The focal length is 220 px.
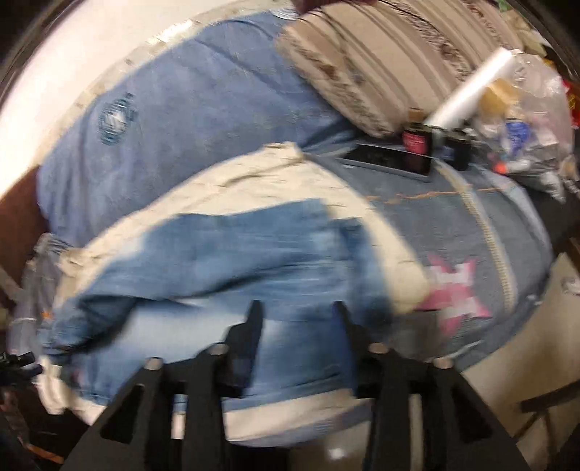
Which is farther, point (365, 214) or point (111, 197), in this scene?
point (111, 197)

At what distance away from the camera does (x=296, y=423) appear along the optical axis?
154 millimetres

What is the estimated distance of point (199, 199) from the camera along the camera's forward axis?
421 millimetres

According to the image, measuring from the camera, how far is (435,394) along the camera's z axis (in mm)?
49

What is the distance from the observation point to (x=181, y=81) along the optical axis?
15.44 inches

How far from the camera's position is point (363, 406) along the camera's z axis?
6.13 inches

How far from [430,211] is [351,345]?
0.25m

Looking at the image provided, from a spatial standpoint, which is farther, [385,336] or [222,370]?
[385,336]

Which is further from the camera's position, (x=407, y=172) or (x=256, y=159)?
(x=256, y=159)

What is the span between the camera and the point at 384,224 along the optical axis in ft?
0.83

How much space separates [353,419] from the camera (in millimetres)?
153

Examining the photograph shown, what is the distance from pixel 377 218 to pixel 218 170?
0.34 meters

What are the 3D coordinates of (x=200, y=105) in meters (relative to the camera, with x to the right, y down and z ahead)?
(-0.223, -0.340, 0.425)

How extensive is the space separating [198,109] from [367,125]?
38.7 centimetres

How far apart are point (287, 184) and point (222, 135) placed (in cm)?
25.0

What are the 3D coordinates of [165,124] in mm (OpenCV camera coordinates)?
(-318, -307, 431)

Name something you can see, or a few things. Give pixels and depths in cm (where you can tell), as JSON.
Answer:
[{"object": "denim", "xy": [225, 261]}, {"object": "striped cushion", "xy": [381, 62]}, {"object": "big blue plaid pillow", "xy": [174, 109], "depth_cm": 41.9}]

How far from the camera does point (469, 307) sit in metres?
0.17
